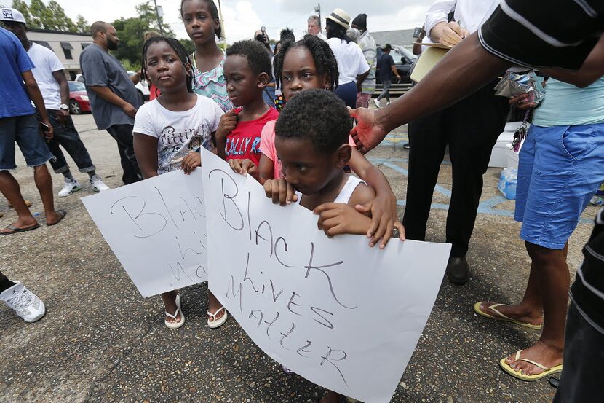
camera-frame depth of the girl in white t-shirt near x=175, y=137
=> The girl in white t-shirt near x=175, y=137 sits about 166.0 cm away.
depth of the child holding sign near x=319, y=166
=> The child holding sign near x=319, y=166 sits about 110.2 cm away.
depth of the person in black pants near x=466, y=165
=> The person in black pants near x=466, y=165 sits about 180.7 cm away.
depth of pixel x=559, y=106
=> Pixel x=559, y=106 sits about 132.0 cm away.
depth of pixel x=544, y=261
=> Pixel x=544, y=261 sits about 141.4 cm away.
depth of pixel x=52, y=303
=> Pixel x=52, y=303 sits about 196.4 cm away.
